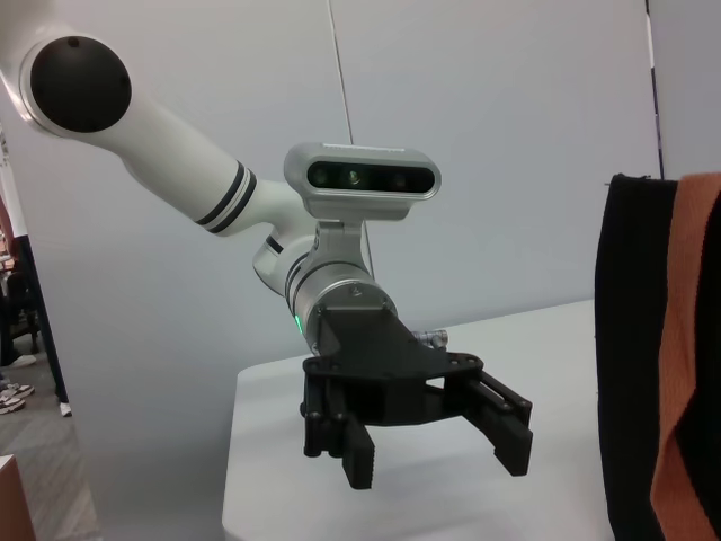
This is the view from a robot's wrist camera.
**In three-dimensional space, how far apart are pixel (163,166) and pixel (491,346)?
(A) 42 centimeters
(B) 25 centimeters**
A

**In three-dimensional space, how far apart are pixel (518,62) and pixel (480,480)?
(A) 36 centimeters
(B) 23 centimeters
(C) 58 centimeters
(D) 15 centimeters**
C

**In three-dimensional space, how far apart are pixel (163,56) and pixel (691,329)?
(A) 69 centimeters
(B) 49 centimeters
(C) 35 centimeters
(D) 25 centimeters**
A

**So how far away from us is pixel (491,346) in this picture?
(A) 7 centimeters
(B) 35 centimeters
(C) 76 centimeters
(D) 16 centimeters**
C

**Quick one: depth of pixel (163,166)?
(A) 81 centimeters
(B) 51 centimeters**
B

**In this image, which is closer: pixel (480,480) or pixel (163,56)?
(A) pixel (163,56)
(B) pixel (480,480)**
B

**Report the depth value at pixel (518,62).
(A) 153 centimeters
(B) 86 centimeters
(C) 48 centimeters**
B

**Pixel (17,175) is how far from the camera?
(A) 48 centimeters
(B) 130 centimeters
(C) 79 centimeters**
C

